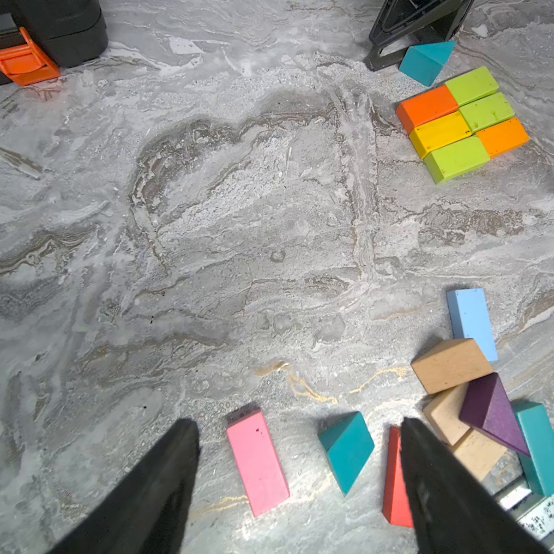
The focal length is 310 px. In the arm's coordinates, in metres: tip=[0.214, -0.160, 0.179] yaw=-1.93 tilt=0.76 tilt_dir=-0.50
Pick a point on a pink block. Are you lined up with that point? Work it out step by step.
Pink block: pixel (258, 462)
Spot straight below the gripper: (274, 387)
Offset right in the image ≈ -0.012 m
Offset up in the image ≈ -0.048 m
Image right, in the arm's axes = (cos(yaw), sin(yaw)) = (cos(-1.93), sin(-1.93)) = (-0.352, -0.936)
Image up, in the arm's axes = (-sin(yaw), cos(yaw)) = (0.936, -0.352)
Move = offset right * image right + offset up * image up = -0.012 * (-0.352, -0.936) + (-0.048) * (0.936, -0.352) = (-0.041, 0.028) m
Goal = tip + move = (0.214, -0.160) + (-0.041, 0.028) = (0.173, -0.132) m
Distance to move = sqrt((-0.041)^2 + 0.028^2) = 0.050 m
Lined up (within 0.02 m)? 0.050 >= 0.02, so no
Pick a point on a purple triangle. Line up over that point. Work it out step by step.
Purple triangle: pixel (487, 413)
Spot straight below the gripper: (274, 387)
Offset right in the image ≈ 0.157 m
Offset up in the image ≈ -0.016 m
Image right, in the arm's axes = (cos(yaw), sin(yaw)) = (cos(-1.93), sin(-1.93)) = (-0.352, -0.936)
Image up, in the arm's axes = (-sin(yaw), cos(yaw)) = (0.936, -0.352)
Move = offset right * image right + offset up * image up = 0.157 * (-0.352, -0.936) + (-0.016) * (0.936, -0.352) = (-0.070, -0.141) m
Goal = tip + move = (0.214, -0.160) + (-0.070, -0.141) = (0.144, -0.301) m
Distance to move = sqrt((-0.070)^2 + (-0.141)^2) = 0.157 m
Already lined up (within 0.02 m)? 0.157 >= 0.02, so no
